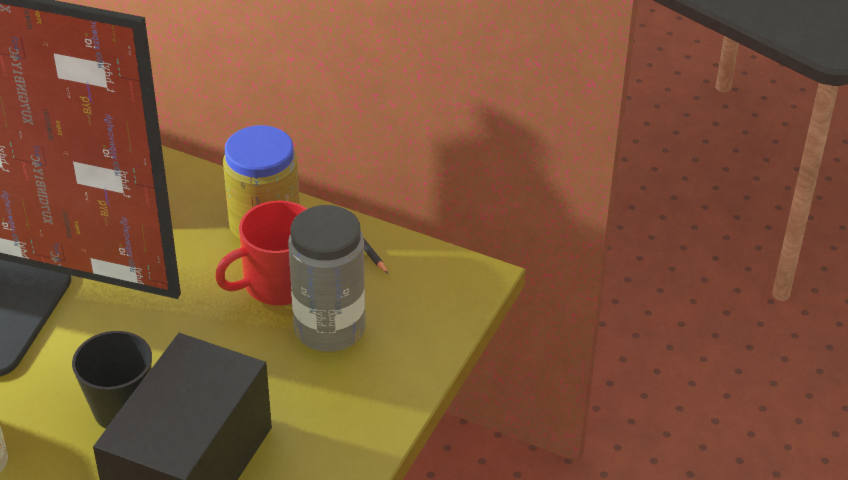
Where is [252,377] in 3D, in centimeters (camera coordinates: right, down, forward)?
(-16.1, 12.9, 152.5)

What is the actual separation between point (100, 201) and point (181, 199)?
309 millimetres

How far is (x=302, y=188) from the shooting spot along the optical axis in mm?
2247

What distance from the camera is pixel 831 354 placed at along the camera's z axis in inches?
98.89

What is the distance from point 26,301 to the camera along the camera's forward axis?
1.717m

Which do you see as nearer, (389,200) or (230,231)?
(230,231)

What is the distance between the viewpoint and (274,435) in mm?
1600

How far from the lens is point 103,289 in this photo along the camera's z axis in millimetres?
1746

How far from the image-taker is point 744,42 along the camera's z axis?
235.9cm

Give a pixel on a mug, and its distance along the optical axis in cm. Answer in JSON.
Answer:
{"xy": [262, 264], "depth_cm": 169.3}

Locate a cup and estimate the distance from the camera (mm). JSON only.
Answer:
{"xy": [111, 369], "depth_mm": 1620}

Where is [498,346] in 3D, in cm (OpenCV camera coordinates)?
(10.4, 14.9, 227.1)

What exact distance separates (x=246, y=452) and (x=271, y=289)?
0.713 feet

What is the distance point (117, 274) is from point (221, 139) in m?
0.673

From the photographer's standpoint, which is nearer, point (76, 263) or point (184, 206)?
point (76, 263)

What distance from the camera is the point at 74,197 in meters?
1.551

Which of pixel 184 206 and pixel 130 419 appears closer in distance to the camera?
pixel 130 419

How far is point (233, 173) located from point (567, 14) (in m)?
0.427

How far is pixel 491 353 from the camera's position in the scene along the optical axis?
2287mm
